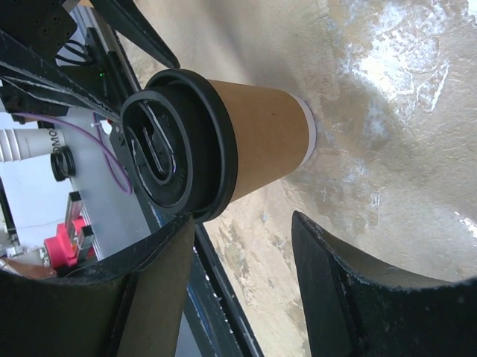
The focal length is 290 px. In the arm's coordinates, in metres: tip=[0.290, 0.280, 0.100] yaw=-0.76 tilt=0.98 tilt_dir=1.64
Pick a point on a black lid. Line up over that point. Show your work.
Black lid: pixel (176, 120)
Spot straight below the gripper: (336, 184)
Error right in the image ~ -0.026 m
Error up in the image ~ 0.049 m
Image right, in the arm's axes = (cos(yaw), sin(yaw)) = (cos(-0.76), sin(-0.76)) = (0.725, -0.689)
Image up, in the arm's axes = (-sin(yaw), cos(yaw)) = (0.689, 0.725)
Move = error right * image right + error up * image up = -0.026 * (0.725, -0.689) + 0.049 * (0.689, 0.725) = (0.015, 0.053) m
Target = tip + move = (0.290, 0.280) + (0.015, 0.053) = (0.305, 0.333) m
Length of the move = sqrt(0.015**2 + 0.053**2) = 0.055 m
Lined up already (within 0.02 m)? 0.055 >= 0.02, so no
